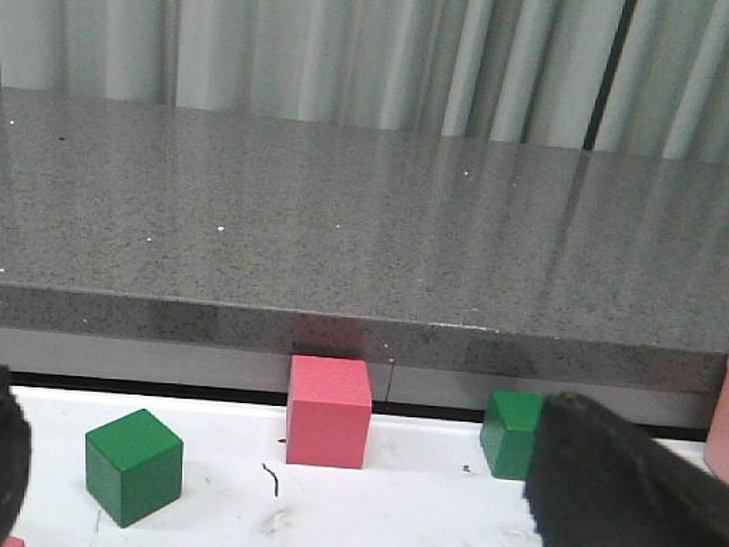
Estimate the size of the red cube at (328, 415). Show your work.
Actual size ≈ 8.2 cm
Endpoints: (325, 466), (332, 358)
Apparent size = √((332 − 325)² + (466 − 358)²) = 108 px
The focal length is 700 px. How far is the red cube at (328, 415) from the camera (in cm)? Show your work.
Depth = focal length × actual size / apparent size = 700 × 8.2 / 108 = 53.1 cm
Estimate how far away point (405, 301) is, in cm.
58.8
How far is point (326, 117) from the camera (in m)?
1.157
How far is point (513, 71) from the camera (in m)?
1.111
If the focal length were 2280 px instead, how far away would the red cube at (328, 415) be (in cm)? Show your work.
Depth = focal length × actual size / apparent size = 2280 × 8.2 / 108 = 173.1 cm
